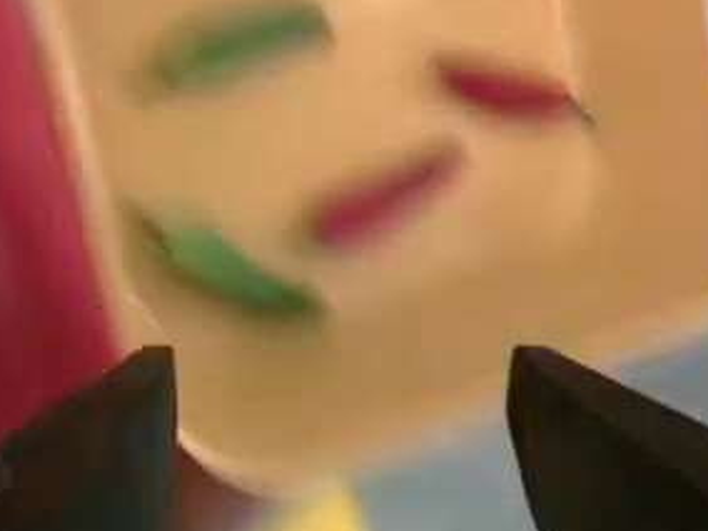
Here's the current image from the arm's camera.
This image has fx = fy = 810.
Q1. Figure out the depth difference between the spot at pixel (78, 135) and the closer spot at pixel (634, 400)
Use cm. Format: JSON
A1. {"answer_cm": 5.0}

Q2. The spot at pixel (489, 342) is how far from the camera (cm)? Format: JSON
A2. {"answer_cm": 21.5}

Q3. Based on this photo, what's the distance between the spot at pixel (649, 402) and the spot at pixel (459, 522) (cm)? Format: JSON
A3. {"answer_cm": 20.2}

Q4. Which one's nearer, the spot at pixel (649, 402) or the spot at pixel (440, 280)? Format: JSON
A4. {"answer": "spot at pixel (649, 402)"}

Q5. depth from camera for the spot at pixel (459, 522)
Use cm. Format: JSON
A5. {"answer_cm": 27.9}

Q6. Camera distance of the spot at pixel (36, 479) (cm)? Format: JSON
A6. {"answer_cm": 6.7}

Q7. Tell me the distance between the spot at pixel (489, 342) and the spot at pixel (440, 280). Use cm. Format: JSON
A7. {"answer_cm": 5.2}

